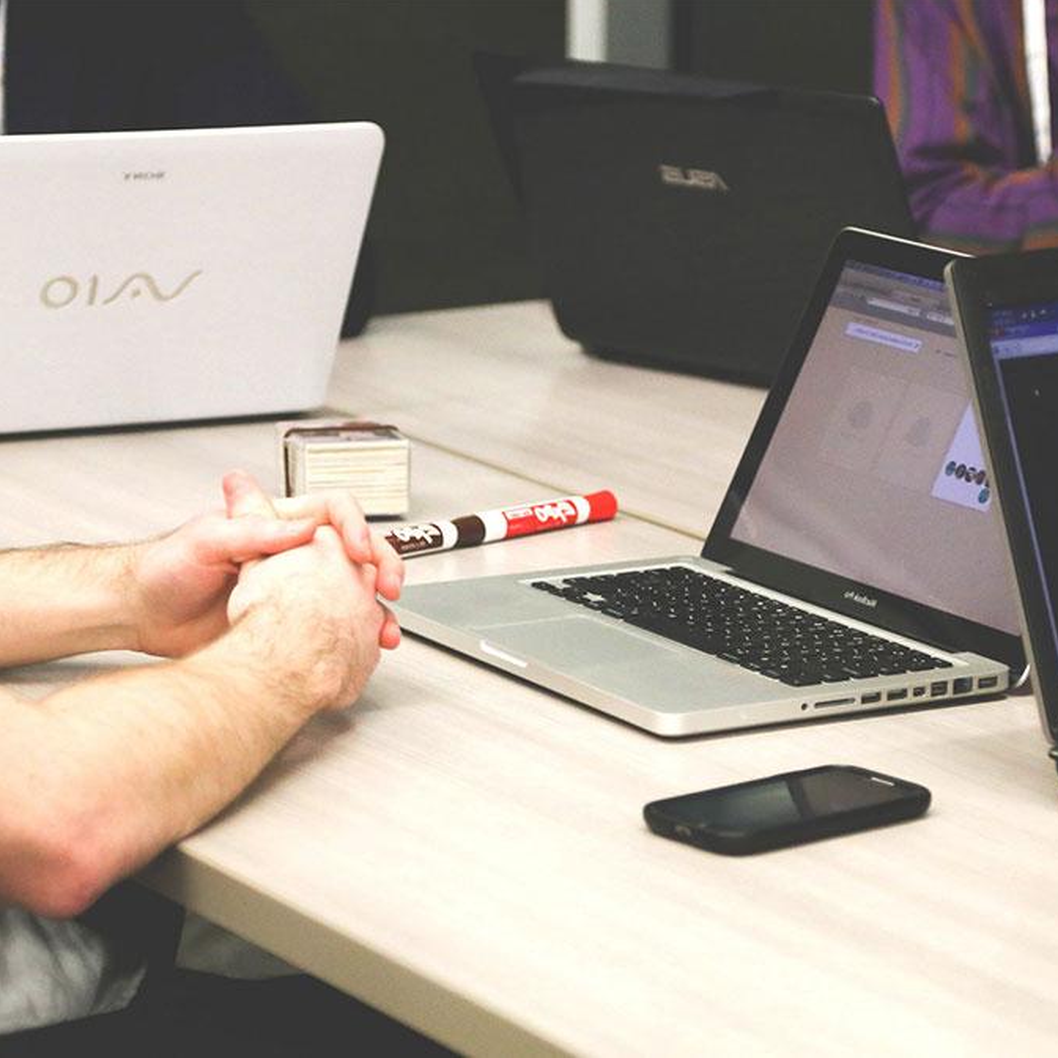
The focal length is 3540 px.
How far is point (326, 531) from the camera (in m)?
1.698
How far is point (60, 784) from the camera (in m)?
1.470
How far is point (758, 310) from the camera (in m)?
2.320
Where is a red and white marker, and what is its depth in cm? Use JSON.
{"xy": [501, 523], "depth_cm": 192.7}
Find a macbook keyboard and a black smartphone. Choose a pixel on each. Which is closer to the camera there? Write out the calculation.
Macbook keyboard: pixel (739, 627), depth ≈ 173.6 cm
Black smartphone: pixel (784, 811), depth ≈ 150.9 cm
Comparison: 150.9 < 173.6
Answer: black smartphone
